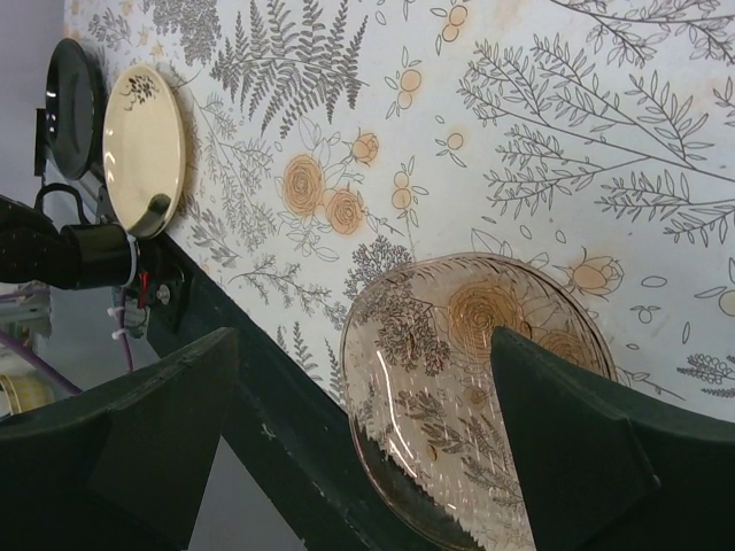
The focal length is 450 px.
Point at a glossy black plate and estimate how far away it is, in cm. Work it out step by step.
Position in the image: (75, 92)
Edge pixels: (75, 41), (75, 178)
Apparent size = 178 − 41 = 137 px
Physical size ≈ 14.2 cm
Depth = focal length × physical size ÷ apparent size = 450 × 14.2 ÷ 137 = 46.6 cm
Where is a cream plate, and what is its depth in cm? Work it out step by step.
Position in the image: (144, 148)
Edge pixels: (144, 66), (144, 238)
Apparent size = 238 − 66 = 172 px
Physical size ≈ 14.8 cm
Depth = focal length × physical size ÷ apparent size = 450 × 14.8 ÷ 172 = 38.7 cm
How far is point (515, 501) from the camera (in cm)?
22.0
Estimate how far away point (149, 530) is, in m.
0.09
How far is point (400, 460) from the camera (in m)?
0.26
